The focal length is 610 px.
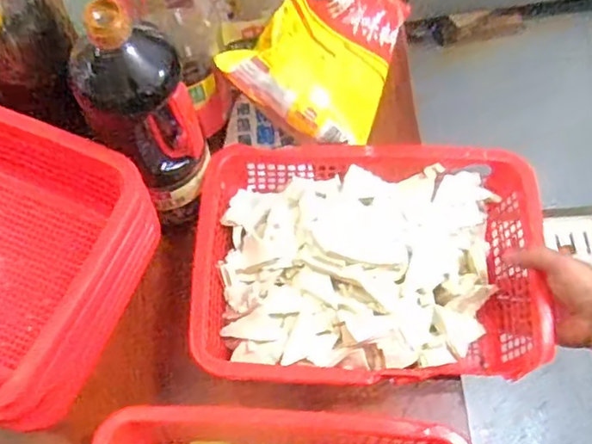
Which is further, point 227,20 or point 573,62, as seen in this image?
point 573,62

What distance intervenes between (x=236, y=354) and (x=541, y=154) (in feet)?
5.36

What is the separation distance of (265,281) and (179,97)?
0.21 m

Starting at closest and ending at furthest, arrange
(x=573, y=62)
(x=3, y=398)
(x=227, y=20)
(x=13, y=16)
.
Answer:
(x=3, y=398), (x=13, y=16), (x=227, y=20), (x=573, y=62)

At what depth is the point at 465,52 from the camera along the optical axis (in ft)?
6.49

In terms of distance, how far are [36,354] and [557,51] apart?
1.79 metres

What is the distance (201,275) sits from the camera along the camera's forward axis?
1.995ft

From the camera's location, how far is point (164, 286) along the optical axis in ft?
2.32

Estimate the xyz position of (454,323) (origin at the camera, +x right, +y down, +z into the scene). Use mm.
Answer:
(174, 114, 660)

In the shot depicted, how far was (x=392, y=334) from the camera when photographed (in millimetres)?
612

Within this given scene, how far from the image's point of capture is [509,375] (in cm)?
59.6

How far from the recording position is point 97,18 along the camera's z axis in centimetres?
50.6

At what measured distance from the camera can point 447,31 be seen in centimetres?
196.1

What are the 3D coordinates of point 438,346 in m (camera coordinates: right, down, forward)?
(0.154, 0.137, 0.649)

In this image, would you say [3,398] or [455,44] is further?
[455,44]

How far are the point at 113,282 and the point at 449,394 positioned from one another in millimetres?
368

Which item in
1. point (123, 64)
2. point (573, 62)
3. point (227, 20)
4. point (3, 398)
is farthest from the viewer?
point (573, 62)

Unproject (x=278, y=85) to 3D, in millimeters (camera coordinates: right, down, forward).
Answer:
(-20, -144, 685)

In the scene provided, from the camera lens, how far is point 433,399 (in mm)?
639

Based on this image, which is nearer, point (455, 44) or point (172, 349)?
point (172, 349)

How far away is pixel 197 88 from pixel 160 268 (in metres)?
0.21

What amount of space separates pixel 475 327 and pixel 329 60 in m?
0.35

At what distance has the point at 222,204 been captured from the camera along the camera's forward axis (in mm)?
674
